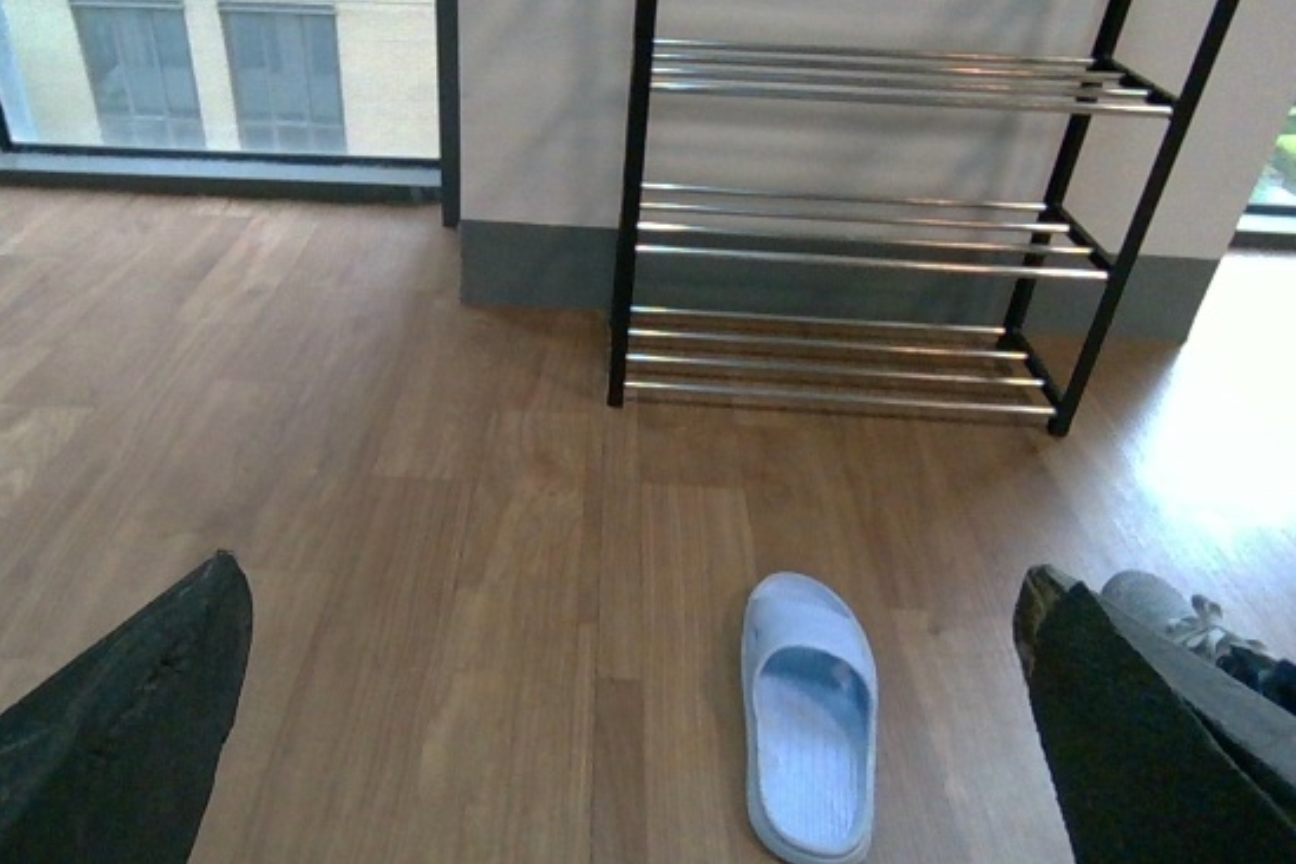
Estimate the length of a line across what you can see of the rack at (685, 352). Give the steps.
True span ≈ 49.7 cm
Edge pixels: (631, 87), (1192, 123)
Span in the image = √((1192 − 631)² + (123 − 87)²) = 562 px
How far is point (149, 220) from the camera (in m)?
1.479
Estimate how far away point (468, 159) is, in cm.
117.2
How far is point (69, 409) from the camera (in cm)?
103.2
